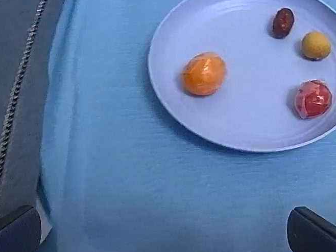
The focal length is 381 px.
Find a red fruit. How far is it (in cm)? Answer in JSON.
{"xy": [312, 98], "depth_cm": 29.7}
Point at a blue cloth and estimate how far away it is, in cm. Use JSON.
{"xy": [229, 196], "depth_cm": 29.2}
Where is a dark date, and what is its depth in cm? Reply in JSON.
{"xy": [281, 22], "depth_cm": 34.9}
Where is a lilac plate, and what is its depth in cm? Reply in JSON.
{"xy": [229, 129], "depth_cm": 31.8}
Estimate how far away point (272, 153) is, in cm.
30.2
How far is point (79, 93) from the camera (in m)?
0.35
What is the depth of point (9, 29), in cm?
31.8
